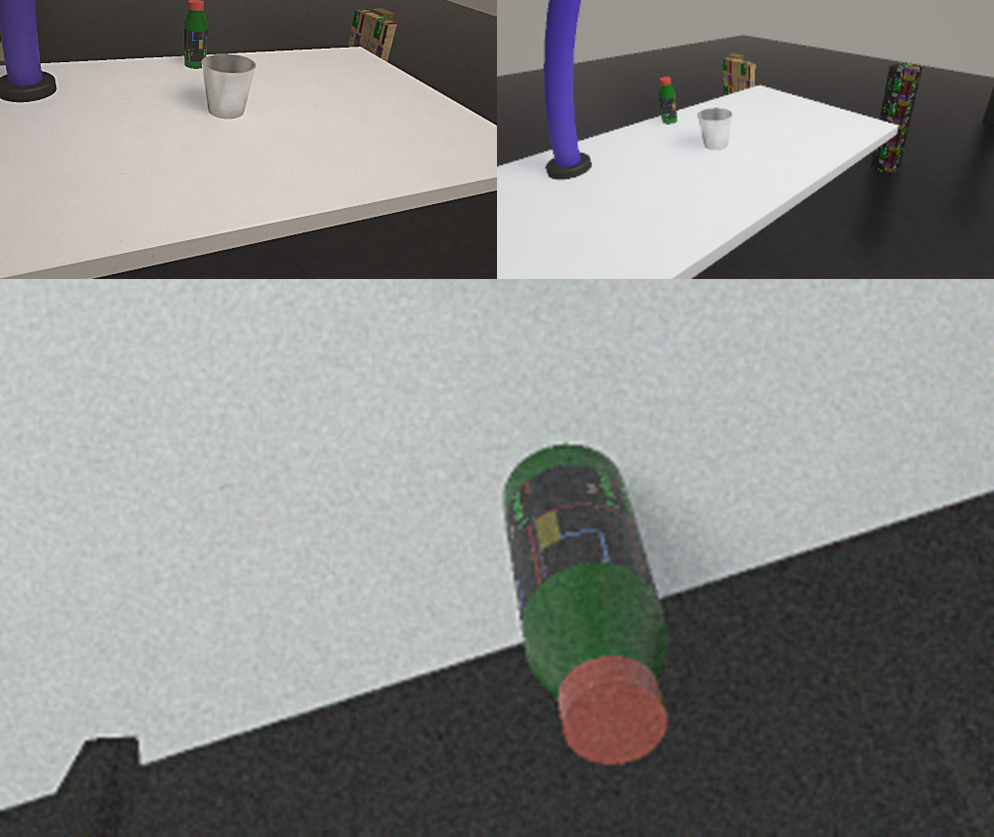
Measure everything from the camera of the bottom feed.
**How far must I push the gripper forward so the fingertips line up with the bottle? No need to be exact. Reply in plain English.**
Looks like 27 cm.

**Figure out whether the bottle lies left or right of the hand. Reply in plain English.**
Should be right.

